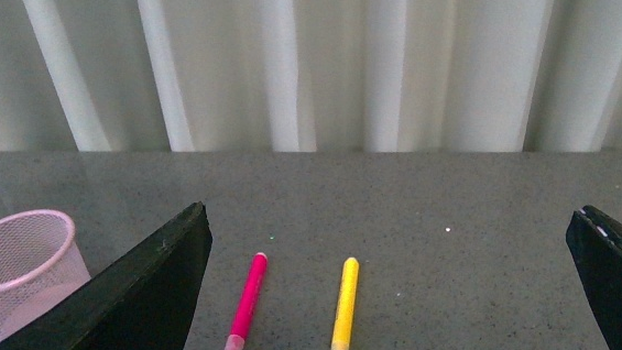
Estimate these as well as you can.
- If the camera image were flipped horizontally, on which side of the pink pen at (243, 315) would the cup at (31, 232) appear, right or left?
- right
- Suppose the frame were flipped horizontally; would the pink pen at (243, 315) then be rightward of the cup at (31, 232)?
- no
